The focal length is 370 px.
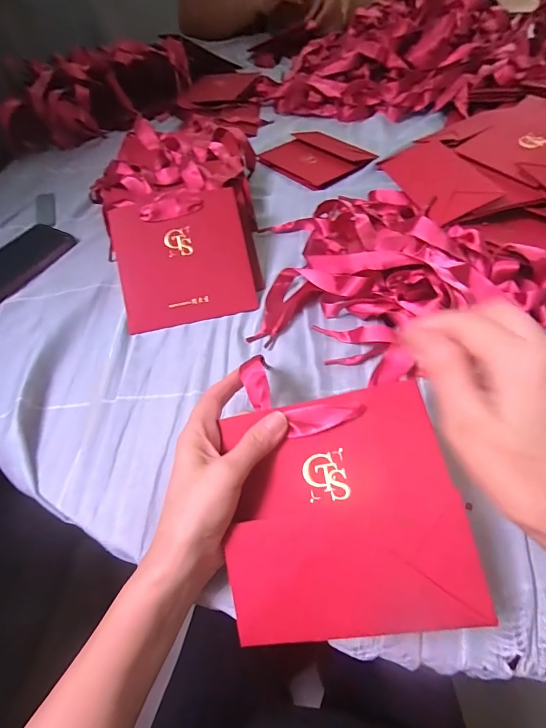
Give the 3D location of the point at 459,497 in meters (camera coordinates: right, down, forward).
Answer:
(0.100, 0.072, 0.202)

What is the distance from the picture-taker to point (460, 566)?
193mm

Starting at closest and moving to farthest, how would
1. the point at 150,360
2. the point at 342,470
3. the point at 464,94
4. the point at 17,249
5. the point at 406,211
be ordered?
the point at 342,470 → the point at 150,360 → the point at 406,211 → the point at 17,249 → the point at 464,94

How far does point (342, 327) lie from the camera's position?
15.18 inches

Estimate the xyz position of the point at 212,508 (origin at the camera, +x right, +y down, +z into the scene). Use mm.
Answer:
(-35, 84, 210)

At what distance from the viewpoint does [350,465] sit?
238mm

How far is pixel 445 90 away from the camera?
2.159ft

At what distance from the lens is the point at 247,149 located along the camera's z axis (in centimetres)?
53.7

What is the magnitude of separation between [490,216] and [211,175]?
30.9cm

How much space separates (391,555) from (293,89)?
795 mm

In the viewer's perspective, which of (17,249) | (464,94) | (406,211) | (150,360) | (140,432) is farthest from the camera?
(464,94)

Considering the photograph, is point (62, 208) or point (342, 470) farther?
point (62, 208)

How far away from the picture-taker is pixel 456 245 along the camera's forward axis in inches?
14.90

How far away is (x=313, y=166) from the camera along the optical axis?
58.0 centimetres

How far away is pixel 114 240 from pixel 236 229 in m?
0.14

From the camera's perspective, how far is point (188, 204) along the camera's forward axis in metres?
0.41

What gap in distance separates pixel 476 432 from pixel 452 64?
769mm

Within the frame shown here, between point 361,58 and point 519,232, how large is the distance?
0.52m

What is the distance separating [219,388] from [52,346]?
8.43 inches

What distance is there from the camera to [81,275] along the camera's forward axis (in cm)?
45.6

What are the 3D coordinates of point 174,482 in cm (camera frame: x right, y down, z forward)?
(-6.3, 7.5, 23.0)

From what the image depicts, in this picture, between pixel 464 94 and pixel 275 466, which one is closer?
pixel 275 466

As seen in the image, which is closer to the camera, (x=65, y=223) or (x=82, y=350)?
(x=82, y=350)
